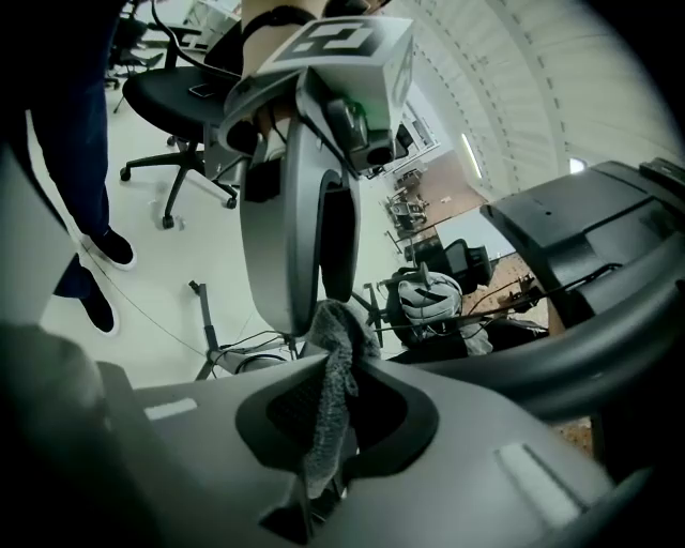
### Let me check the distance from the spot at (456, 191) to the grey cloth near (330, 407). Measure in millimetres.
Looks like 5768 millimetres.

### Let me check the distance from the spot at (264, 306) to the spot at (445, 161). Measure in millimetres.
Looks like 6134 millimetres.

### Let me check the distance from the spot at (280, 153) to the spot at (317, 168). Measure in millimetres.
Looks like 23 millimetres.

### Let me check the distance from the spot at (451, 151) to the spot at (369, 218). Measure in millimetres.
Looks like 4274 millimetres.

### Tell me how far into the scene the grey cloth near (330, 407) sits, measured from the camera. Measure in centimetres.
6.0 centimetres, roughly.

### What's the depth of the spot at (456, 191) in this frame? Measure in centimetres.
396.2 centimetres.

